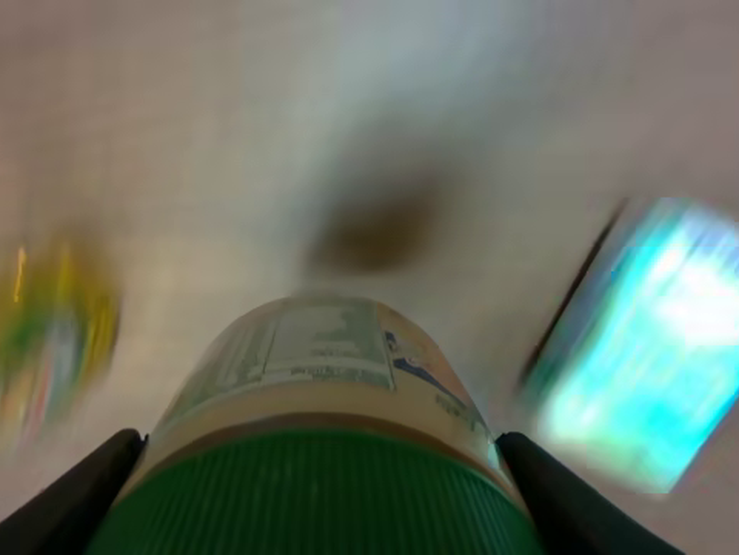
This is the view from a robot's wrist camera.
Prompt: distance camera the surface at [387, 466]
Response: 6 centimeters, roughly.

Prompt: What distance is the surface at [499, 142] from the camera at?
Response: Looks like 17 centimeters.

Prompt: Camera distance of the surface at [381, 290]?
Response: I'd estimate 19 centimeters.

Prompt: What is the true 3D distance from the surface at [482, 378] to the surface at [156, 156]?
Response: My estimate is 15 centimeters.

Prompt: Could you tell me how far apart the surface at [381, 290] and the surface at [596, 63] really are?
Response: 10 centimeters or so.

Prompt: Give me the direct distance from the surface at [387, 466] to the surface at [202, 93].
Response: About 16 centimeters apart.

